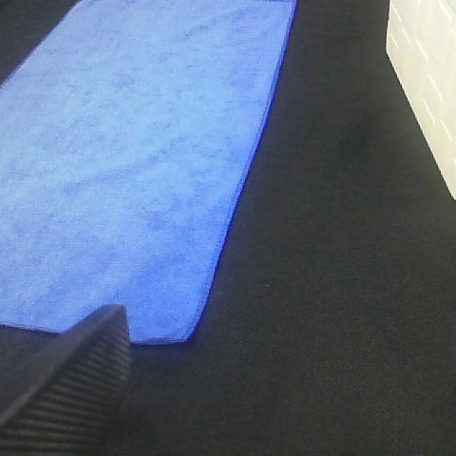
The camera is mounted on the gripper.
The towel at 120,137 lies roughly 43.3cm from the fingertips.
